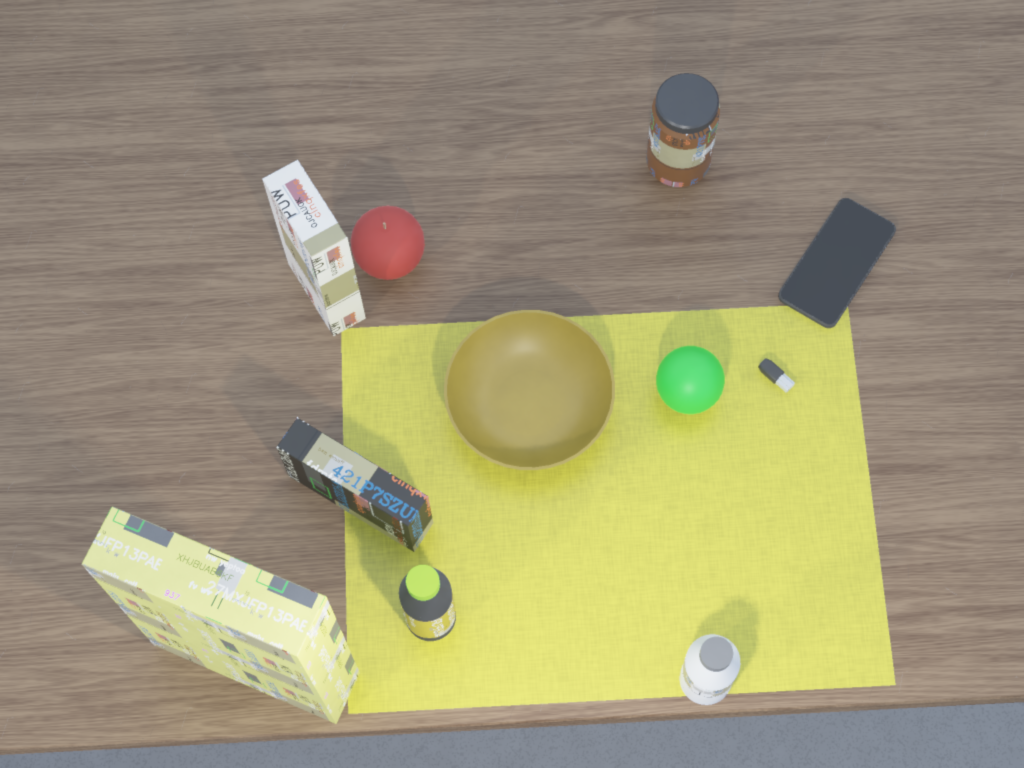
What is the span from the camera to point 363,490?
1.734m

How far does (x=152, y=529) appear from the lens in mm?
1502

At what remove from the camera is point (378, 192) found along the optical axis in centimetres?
194.9

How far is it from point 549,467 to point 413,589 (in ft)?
0.706

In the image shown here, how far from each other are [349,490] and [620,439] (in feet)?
0.955

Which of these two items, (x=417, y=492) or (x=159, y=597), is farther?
(x=417, y=492)

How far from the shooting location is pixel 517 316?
185.2cm

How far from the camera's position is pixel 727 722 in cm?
259.8

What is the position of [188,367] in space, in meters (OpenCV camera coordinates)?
(-0.334, -0.017, 1.880)

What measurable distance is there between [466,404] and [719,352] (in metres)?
0.268

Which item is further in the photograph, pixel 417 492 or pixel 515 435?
pixel 515 435

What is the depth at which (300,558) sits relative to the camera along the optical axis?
1.807 metres

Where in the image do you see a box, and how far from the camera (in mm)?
[225,614], 1476 mm

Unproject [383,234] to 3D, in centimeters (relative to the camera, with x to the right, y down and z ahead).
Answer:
(-13.1, -15.2, 185.3)

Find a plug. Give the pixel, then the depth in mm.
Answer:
[775, 374], 1855 mm

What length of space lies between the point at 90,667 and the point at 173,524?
161 millimetres

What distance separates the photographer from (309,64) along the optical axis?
2.005 metres

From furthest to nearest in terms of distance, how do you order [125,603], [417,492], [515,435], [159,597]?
[515,435], [417,492], [125,603], [159,597]

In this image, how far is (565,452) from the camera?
181.7 centimetres
